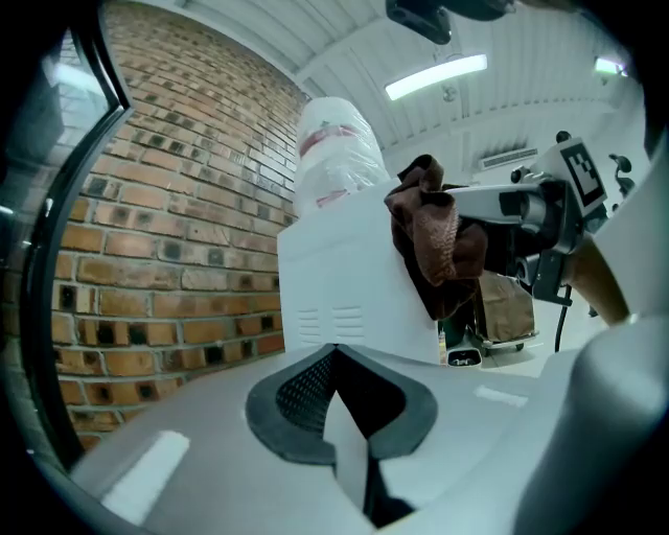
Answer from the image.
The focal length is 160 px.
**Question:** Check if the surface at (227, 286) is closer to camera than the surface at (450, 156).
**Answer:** yes

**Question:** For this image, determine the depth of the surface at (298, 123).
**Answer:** 423 mm

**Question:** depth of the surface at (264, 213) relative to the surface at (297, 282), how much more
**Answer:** 204 mm

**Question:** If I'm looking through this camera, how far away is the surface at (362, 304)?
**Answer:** 215 mm

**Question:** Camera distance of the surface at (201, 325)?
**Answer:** 285 mm

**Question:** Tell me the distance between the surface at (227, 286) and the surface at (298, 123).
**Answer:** 567 mm

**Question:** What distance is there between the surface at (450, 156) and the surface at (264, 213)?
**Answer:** 3273 mm

